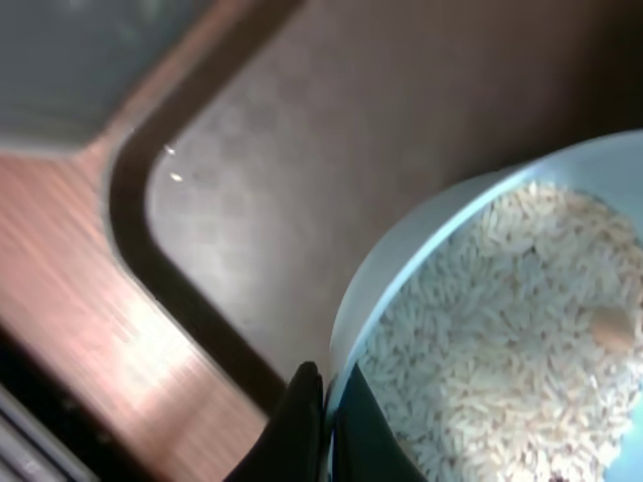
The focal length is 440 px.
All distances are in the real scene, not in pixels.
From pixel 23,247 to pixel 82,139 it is 2.5 in.
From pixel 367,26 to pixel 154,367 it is 7.1 in.
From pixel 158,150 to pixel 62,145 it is 1.5 in.
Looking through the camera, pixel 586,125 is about 6.6 in away.
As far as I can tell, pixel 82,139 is 7.3 in from the camera.
